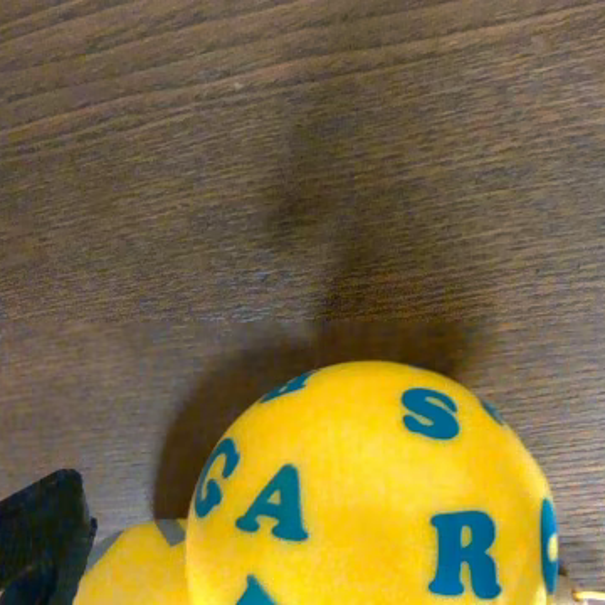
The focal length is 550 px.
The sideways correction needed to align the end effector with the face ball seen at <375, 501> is 0.4 centimeters to the right.
